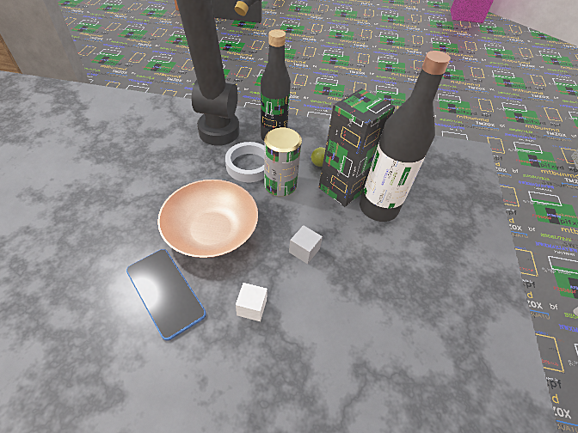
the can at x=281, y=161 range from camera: 640 mm.
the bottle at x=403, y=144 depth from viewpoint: 552 mm.
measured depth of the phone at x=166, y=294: 563 mm.
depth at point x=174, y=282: 577 mm.
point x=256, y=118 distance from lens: 871 mm.
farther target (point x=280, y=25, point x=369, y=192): Point x=280, y=25.
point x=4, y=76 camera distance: 927 mm.
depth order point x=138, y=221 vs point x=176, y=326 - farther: Point x=138, y=221.
